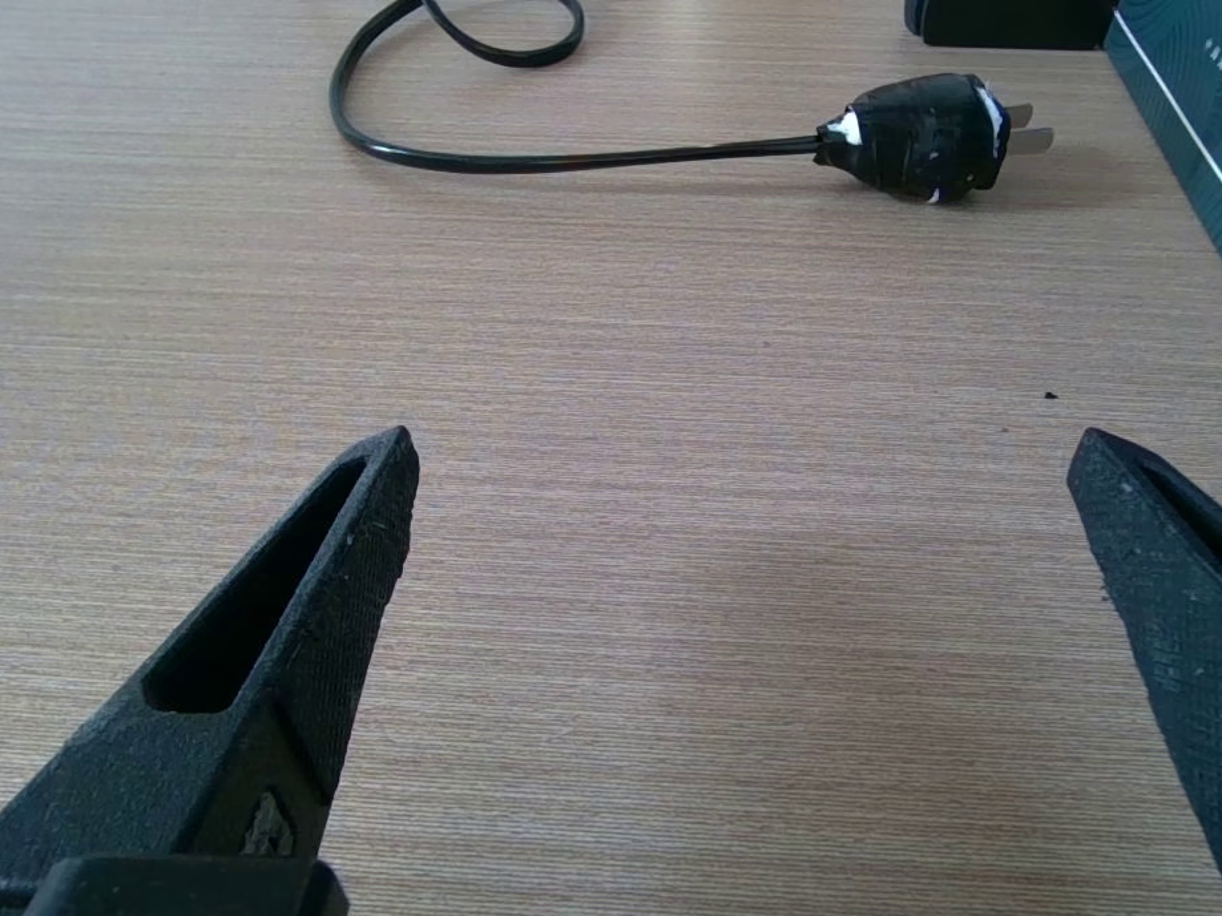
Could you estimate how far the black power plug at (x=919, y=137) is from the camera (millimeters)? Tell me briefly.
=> In this image, the depth of the black power plug at (x=919, y=137) is roughly 213 mm.
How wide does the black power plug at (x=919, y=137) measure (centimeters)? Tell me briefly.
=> The width of the black power plug at (x=919, y=137) is 3.1 cm.
